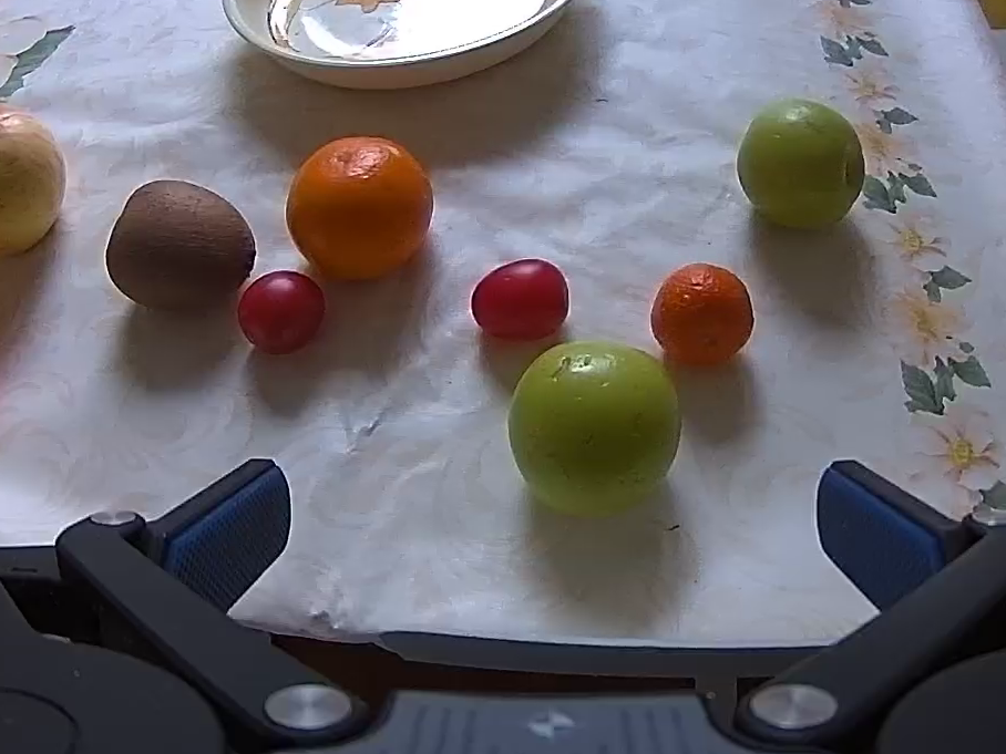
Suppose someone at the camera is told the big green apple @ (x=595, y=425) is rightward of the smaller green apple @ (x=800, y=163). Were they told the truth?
No.
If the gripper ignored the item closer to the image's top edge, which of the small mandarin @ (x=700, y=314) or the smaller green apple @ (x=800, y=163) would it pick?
The small mandarin.
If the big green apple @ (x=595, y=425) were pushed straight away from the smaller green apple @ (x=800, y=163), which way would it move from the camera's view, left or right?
Left.
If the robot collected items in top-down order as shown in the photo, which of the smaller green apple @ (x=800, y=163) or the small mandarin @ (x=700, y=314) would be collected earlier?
The smaller green apple.
